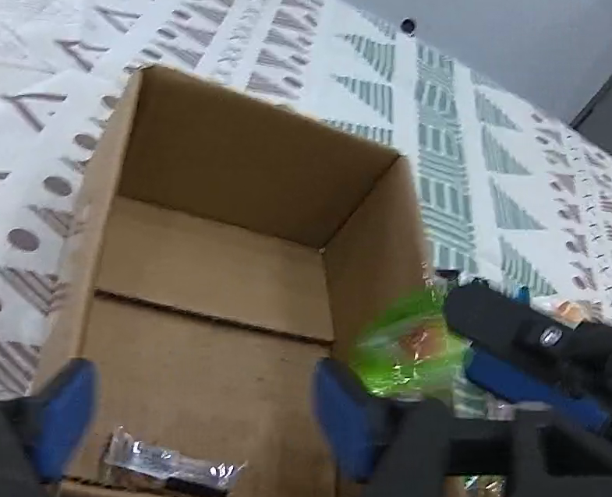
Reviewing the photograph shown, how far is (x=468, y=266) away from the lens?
44.8 cm

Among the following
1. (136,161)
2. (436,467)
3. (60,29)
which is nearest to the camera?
(436,467)

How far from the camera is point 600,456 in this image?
81 mm

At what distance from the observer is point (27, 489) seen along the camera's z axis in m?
0.07

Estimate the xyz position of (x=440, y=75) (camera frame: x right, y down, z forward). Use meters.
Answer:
(0.159, -0.196, 0.638)

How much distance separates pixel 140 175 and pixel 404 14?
147.8 cm

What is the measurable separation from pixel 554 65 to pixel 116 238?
65.41 inches

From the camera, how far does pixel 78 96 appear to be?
0.36 meters

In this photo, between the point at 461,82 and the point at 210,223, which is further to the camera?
the point at 461,82

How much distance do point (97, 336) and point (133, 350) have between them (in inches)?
0.76

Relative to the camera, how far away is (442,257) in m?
0.44

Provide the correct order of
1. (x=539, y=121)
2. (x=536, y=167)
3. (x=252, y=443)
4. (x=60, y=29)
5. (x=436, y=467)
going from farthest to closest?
(x=539, y=121)
(x=536, y=167)
(x=60, y=29)
(x=252, y=443)
(x=436, y=467)

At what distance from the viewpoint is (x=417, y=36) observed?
1.62 meters

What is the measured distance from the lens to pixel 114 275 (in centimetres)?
28.4

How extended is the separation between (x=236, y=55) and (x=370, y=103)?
0.13 metres

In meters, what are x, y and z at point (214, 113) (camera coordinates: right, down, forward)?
(-0.044, -0.067, 0.279)

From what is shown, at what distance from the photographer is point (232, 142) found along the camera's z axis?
0.29 m

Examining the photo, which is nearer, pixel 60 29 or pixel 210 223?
pixel 210 223

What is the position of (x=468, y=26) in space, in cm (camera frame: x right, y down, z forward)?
(49.7, -63.6, 157.3)

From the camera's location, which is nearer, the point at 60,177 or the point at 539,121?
the point at 60,177

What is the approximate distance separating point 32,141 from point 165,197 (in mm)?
94

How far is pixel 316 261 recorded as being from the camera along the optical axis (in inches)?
14.09

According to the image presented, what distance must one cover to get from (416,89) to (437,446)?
1.817 feet
